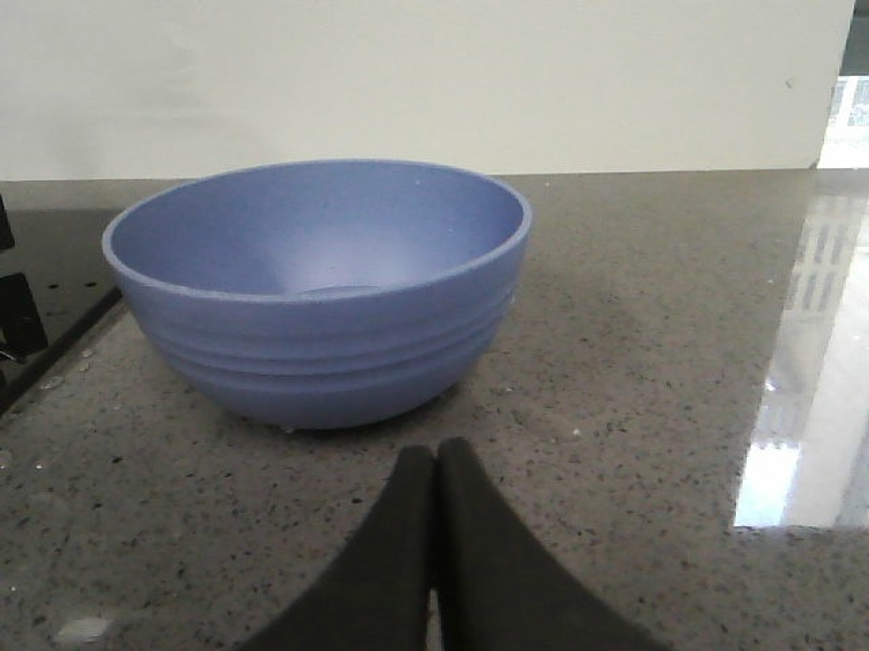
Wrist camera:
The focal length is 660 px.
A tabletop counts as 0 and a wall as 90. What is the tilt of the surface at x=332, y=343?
78 degrees
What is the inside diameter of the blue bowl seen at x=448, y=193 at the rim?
142 mm
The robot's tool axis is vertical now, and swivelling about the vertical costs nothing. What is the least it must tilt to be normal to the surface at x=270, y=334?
82 degrees
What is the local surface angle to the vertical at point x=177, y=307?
8 degrees
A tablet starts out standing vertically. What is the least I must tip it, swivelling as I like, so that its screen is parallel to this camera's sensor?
28 degrees
